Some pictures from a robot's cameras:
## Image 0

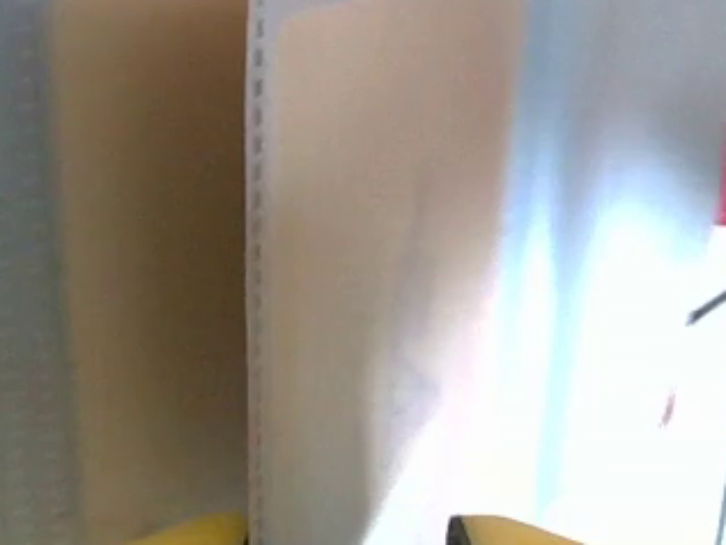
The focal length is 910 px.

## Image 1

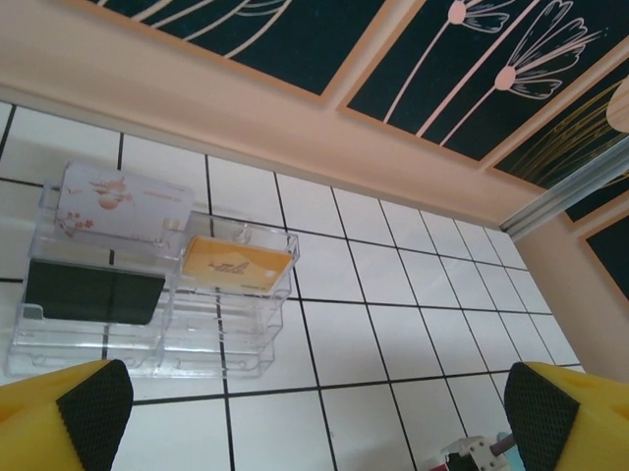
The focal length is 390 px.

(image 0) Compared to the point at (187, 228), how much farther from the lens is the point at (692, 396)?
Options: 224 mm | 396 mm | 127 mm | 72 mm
127 mm
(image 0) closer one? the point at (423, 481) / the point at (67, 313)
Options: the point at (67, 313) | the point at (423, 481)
the point at (67, 313)
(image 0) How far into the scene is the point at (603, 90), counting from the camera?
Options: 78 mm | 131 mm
131 mm
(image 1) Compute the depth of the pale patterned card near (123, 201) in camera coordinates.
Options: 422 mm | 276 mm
276 mm
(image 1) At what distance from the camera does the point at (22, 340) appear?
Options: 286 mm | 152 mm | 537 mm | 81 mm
286 mm
